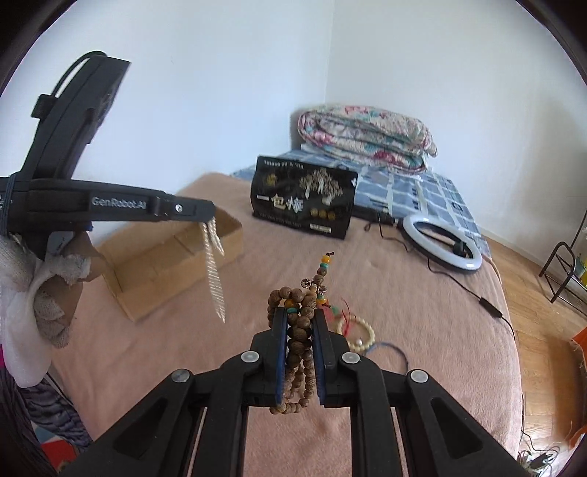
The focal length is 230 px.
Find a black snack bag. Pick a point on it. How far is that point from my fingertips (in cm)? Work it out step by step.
Where the fingertips would meet: at (296, 316), depth ≈ 12.9 cm
Black snack bag: at (296, 194), depth ≈ 49.4 cm
Ahead = object depth - fingertip depth = 49.4 - 12.9 = 36.5 cm
Right of the fingertips ≈ 0.4 cm
Down from the fingertips ≈ -17.0 cm
Distance = sqrt(ahead^2 + right^2 + down^2) = sqrt(36.5^2 + 0.4^2 + (-17.0)^2) = 40.3 cm
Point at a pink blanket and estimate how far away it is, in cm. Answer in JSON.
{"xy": [115, 358], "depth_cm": 22.8}
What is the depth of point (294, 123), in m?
1.133
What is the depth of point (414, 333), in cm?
31.0
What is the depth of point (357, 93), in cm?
124.1
